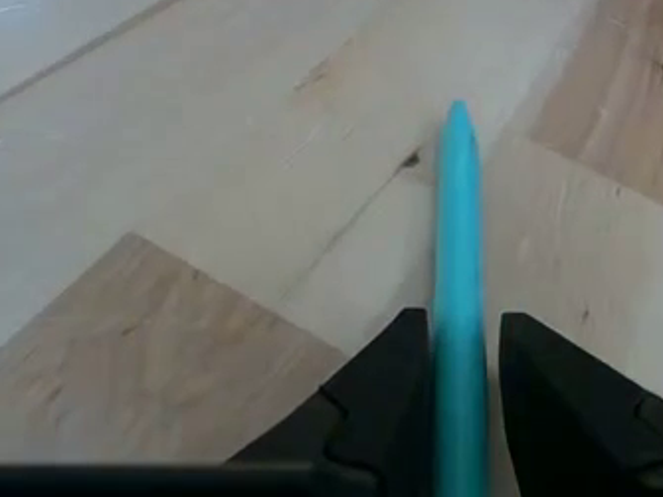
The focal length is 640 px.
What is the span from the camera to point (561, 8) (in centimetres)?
12.1

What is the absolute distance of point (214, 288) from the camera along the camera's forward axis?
0.08 m

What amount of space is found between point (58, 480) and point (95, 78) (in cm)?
8.4

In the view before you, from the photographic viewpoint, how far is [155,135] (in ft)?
0.32

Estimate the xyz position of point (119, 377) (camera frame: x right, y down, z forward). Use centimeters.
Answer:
(-2.4, 1.5, 7.7)

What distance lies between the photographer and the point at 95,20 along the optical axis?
0.11 metres

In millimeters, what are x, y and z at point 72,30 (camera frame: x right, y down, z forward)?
(-41, -35, 107)

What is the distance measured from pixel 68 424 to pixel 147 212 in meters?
0.03

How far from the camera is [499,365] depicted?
81 millimetres

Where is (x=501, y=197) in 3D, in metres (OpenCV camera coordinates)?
(0.026, -0.008, 0.095)

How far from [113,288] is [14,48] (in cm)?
4.7

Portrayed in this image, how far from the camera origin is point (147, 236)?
0.287ft

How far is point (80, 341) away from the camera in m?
0.08

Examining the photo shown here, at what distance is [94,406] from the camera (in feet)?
0.25

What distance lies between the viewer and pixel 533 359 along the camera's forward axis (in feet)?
0.22

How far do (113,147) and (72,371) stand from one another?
0.110 ft
